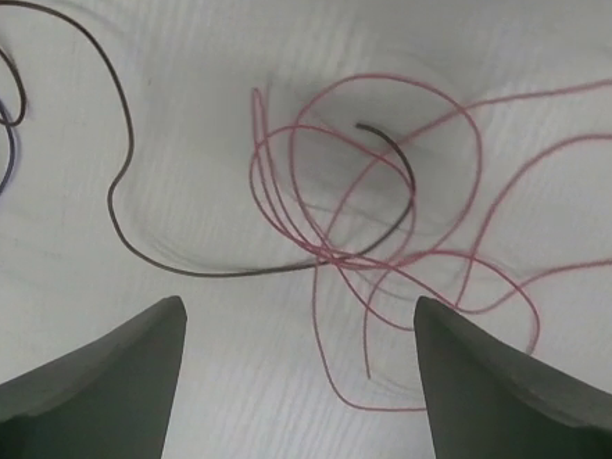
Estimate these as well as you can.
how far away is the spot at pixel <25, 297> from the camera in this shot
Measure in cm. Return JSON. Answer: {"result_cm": 26.4}
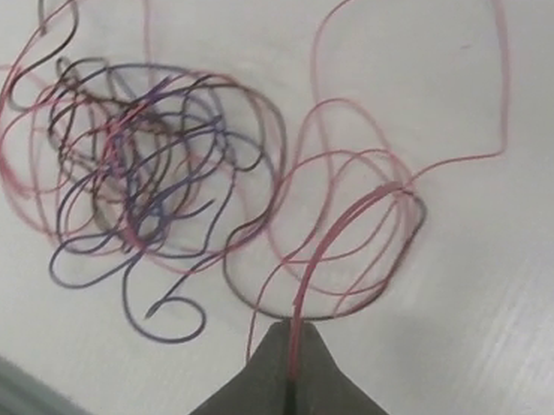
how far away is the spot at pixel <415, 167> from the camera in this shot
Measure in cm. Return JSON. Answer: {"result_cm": 29.3}
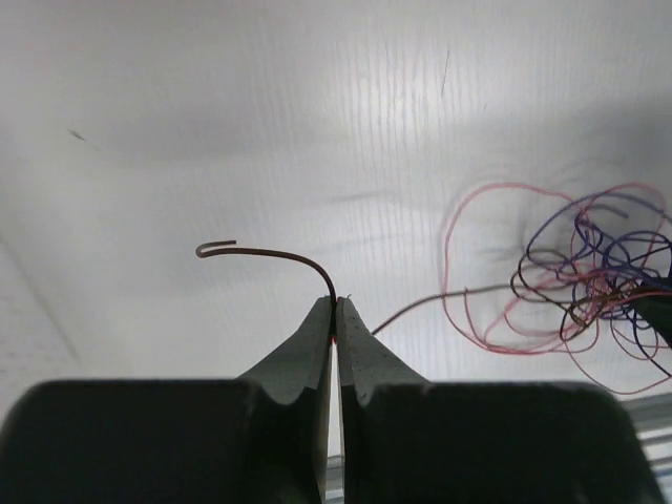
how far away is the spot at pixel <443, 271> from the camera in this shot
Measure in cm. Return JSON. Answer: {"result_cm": 27.5}
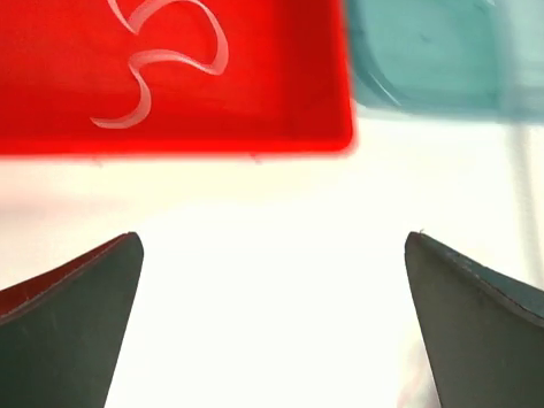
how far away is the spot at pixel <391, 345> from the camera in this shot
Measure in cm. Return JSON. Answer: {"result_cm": 50.1}
